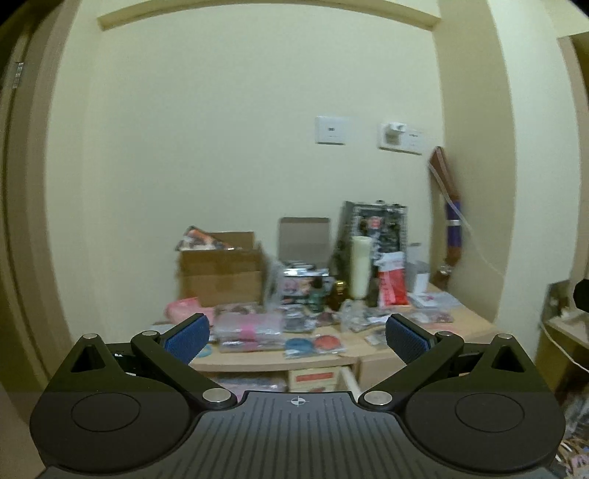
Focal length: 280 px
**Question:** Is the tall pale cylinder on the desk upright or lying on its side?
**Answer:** Upright

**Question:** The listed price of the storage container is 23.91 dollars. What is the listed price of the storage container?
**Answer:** The listed price of the storage container is 23.91 dollars.

**Question:** Let me know the depth of the tall cream candle near (360, 271). (Unit: inches) Digits only.
**Answer:** 27.3

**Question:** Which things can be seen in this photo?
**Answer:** The photo shows a desk holding a brown cardboard box, a tall cream cylinder, a red and white packet and various plastic-wrapped items, with white plates on the wall above and a black gripper in front.

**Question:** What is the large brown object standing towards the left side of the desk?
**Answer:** A cardboard box

